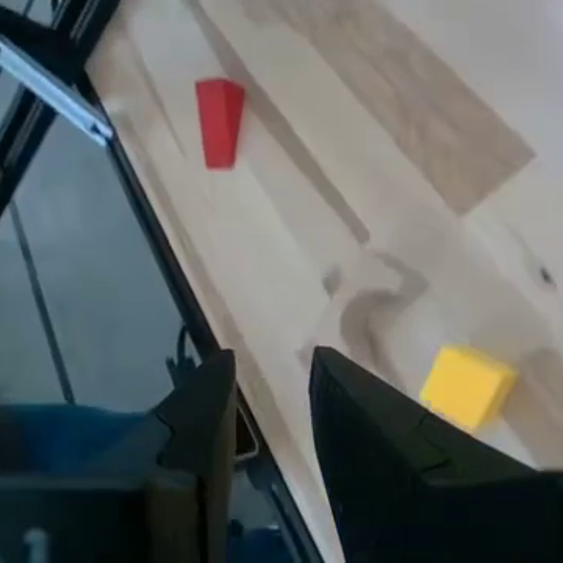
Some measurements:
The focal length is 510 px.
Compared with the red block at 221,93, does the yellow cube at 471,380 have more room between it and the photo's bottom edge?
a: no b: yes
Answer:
a
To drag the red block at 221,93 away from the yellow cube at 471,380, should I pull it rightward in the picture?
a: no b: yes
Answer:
a
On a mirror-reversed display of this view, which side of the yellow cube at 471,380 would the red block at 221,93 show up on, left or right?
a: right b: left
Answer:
a
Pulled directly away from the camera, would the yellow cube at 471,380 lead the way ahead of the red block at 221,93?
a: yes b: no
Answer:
b
